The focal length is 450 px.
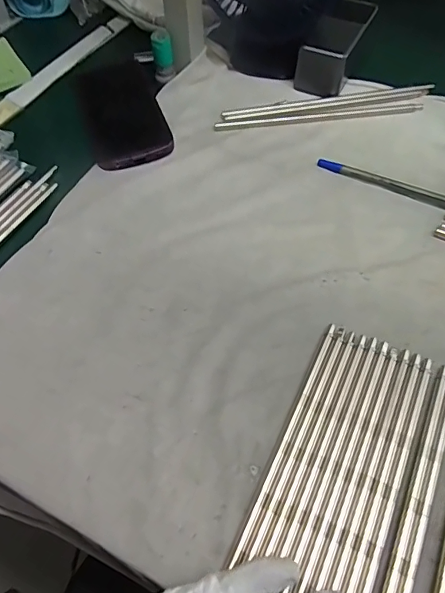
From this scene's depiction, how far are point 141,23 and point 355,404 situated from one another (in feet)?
1.818

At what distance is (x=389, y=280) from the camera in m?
0.365

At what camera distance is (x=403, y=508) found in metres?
0.269

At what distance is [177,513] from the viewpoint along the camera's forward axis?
0.276 m

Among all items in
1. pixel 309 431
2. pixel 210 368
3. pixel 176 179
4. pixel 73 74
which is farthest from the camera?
pixel 73 74

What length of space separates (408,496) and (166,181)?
0.331 metres

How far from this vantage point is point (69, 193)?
1.391 ft

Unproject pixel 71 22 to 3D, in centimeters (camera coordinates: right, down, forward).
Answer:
(-20.5, -37.3, 61.0)

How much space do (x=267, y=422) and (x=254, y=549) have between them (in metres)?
0.077

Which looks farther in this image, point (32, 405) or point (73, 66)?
point (73, 66)

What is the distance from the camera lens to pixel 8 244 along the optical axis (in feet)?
1.298

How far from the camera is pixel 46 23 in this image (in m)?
0.625

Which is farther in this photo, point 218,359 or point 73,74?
point 73,74

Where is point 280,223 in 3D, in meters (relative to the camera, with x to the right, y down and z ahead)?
(0.052, -0.065, 0.402)

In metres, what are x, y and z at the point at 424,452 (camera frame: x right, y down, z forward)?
(0.129, 0.100, 0.287)

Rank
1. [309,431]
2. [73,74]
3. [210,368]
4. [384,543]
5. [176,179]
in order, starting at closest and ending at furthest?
[384,543]
[309,431]
[210,368]
[176,179]
[73,74]

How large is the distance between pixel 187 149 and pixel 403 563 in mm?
391

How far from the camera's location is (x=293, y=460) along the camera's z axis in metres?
0.286

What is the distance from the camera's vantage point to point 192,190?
16.88 inches

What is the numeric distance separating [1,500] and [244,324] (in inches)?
9.58

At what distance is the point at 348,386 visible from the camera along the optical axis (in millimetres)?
313

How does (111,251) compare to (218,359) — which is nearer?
(218,359)

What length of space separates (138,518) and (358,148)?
38.7 cm
